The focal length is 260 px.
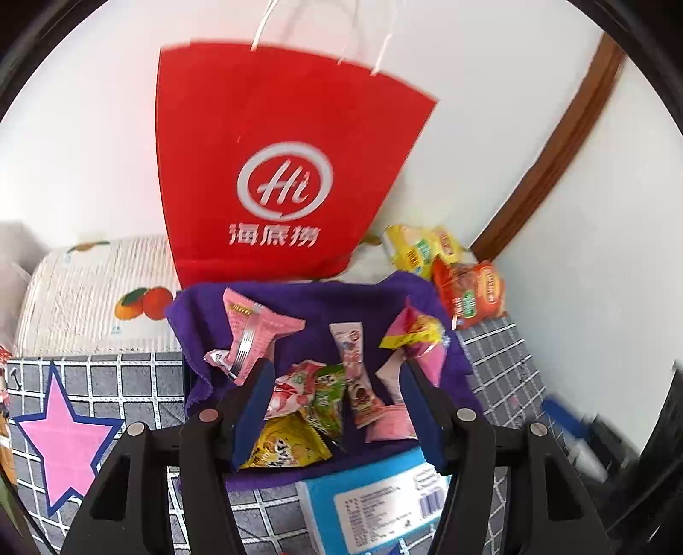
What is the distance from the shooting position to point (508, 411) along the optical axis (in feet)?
1.094

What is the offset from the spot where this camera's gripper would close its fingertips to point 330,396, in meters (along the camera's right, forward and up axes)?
(-0.005, 0.098, -0.057)

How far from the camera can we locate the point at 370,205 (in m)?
0.267

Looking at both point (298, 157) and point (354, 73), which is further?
point (298, 157)

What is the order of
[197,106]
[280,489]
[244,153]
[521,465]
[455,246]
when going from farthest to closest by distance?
1. [455,246]
2. [280,489]
3. [244,153]
4. [197,106]
5. [521,465]

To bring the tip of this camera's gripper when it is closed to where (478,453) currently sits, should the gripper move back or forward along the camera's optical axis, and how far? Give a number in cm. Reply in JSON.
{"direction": "back", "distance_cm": 7.6}

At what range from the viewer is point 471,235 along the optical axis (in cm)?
62.5

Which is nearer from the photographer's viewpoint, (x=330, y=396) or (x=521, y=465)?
(x=521, y=465)

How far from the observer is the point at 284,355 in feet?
0.927

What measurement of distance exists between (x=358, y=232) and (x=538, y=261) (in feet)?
1.735

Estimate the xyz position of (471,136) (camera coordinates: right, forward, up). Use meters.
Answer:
(0.235, 0.350, 0.279)

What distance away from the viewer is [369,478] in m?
0.182

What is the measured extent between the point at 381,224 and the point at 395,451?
388 mm

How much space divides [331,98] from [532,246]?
2.053ft

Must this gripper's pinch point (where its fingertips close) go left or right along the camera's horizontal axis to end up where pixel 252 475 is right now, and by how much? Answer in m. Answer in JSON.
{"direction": "left", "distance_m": 0.072}

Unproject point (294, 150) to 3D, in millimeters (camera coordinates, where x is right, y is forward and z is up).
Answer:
(-34, 187, 117)

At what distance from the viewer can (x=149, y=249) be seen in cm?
30.4

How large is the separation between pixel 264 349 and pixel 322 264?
145mm

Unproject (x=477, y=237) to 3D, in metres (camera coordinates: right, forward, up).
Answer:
(0.391, 0.638, 0.163)

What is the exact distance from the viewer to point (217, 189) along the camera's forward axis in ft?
0.646

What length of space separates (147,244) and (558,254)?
827mm

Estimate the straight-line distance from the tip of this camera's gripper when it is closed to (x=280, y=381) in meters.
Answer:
0.131

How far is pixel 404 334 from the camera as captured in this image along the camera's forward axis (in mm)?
303

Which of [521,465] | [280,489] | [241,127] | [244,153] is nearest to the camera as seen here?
[521,465]

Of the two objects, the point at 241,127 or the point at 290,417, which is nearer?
the point at 241,127

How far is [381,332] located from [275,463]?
0.703 ft

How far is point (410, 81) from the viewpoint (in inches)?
9.87
